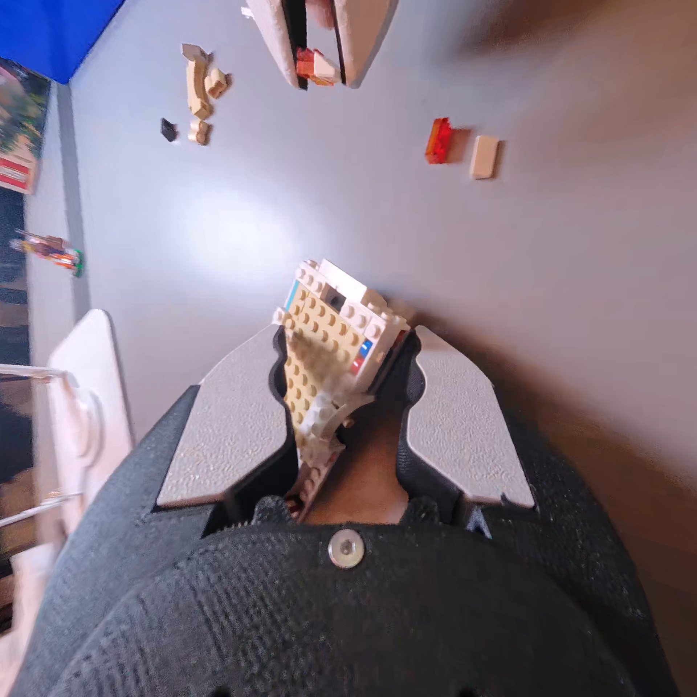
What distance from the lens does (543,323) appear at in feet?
0.395

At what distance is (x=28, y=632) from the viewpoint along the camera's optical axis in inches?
10.65

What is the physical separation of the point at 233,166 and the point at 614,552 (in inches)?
10.64

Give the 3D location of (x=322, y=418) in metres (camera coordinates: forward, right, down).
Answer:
(0.122, -0.011, 0.029)

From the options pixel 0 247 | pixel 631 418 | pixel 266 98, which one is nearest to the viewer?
pixel 631 418

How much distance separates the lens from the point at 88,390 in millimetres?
313

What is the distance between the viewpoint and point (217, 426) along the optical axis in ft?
0.252

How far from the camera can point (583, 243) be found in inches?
4.48

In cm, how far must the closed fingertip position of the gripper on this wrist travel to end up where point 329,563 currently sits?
10.6

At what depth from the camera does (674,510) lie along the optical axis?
10.1 cm

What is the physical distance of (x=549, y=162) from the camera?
11.9 cm

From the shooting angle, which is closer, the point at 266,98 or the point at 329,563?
the point at 329,563

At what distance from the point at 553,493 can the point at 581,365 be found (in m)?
0.074

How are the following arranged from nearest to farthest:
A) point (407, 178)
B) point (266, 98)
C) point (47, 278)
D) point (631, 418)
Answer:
point (631, 418) → point (407, 178) → point (266, 98) → point (47, 278)

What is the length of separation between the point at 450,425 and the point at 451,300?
7.7 centimetres

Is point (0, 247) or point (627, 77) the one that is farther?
point (0, 247)

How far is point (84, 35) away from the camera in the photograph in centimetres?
32.4

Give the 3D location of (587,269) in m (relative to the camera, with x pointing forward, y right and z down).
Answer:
(0.113, 0.093, -0.031)

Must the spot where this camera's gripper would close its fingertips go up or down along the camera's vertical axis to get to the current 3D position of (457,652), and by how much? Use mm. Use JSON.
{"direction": "down", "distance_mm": 50}

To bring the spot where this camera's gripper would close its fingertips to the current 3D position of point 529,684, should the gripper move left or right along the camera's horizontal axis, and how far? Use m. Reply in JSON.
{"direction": "right", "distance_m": 0.023}

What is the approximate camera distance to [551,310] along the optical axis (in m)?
0.119

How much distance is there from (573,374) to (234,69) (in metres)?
0.293

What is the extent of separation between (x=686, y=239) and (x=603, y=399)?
0.061 meters

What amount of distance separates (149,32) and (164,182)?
0.500ft

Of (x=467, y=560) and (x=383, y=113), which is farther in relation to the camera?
(x=383, y=113)

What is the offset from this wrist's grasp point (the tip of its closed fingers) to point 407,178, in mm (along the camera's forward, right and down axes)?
(5, 31, -78)

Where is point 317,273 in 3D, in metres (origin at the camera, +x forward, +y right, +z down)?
(0.135, -0.014, -0.034)
